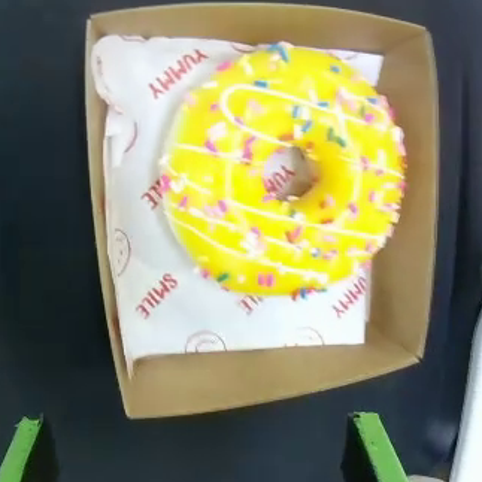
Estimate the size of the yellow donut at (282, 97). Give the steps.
Actual size ≈ 8.9 cm
Edges: (172, 227), (391, 118)
Size in the image = √((391 − 172)² + (227 − 118)²) = 245 px
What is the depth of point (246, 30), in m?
0.188
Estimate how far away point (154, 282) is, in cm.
21.5
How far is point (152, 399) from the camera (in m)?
0.200
